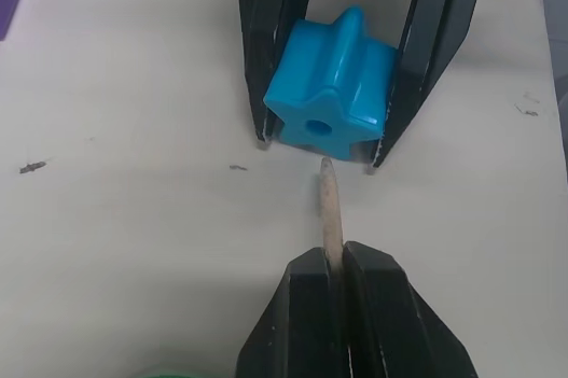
- the blue block how wide
[m] No need to be exact. Number only.
= 0.03
- How much distance separates the camera from the blue block, in m? No need to be exact. Number only.
= 0.10
